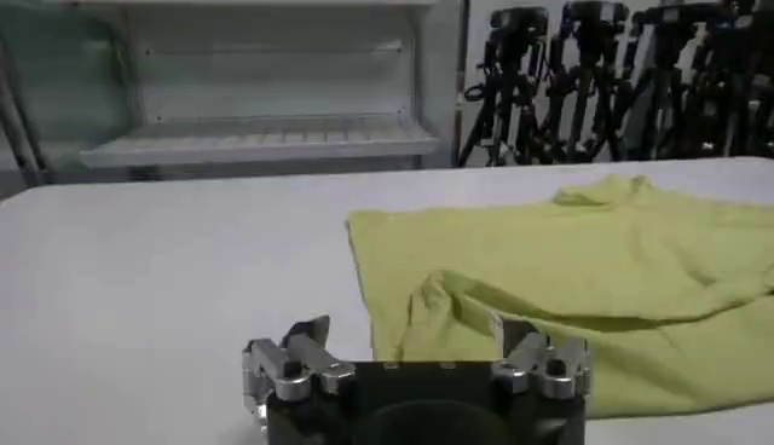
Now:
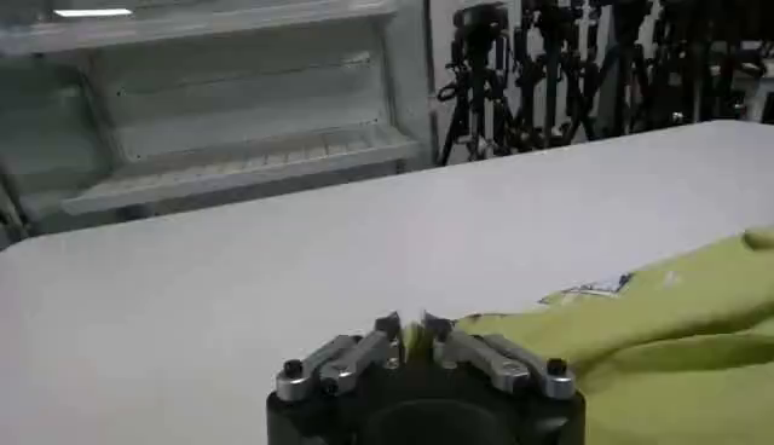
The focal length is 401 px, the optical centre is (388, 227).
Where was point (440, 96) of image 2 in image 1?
[468, 95]
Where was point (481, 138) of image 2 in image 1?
[503, 144]
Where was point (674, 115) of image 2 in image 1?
[703, 145]
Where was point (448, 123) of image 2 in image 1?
[471, 124]
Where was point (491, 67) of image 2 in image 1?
[523, 72]
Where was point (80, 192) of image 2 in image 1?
[98, 146]
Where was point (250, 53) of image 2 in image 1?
[283, 28]
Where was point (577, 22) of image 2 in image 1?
[617, 37]
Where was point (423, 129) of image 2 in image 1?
[446, 127]
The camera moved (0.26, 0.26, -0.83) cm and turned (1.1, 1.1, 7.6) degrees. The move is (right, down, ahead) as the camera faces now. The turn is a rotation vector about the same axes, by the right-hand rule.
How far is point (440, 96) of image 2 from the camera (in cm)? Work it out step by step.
Match in image 1: (468, 95)
Lens distortion: small
Without the rotation = (468, 95) rotated by (-1.1, -1.1, -7.6) degrees = (442, 95)
Parallax in x = 442 - 440 = 2 px, too small to triangulate
Estimated depth: about 137.8 cm
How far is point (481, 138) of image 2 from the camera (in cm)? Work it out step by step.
Match in image 1: (503, 144)
Lens distortion: small
Without the rotation = (503, 144) rotated by (-1.1, -1.1, -7.6) degrees = (483, 139)
Parallax in x = 483 - 481 = 2 px, too small to triangulate
Estimated depth: about 121.1 cm
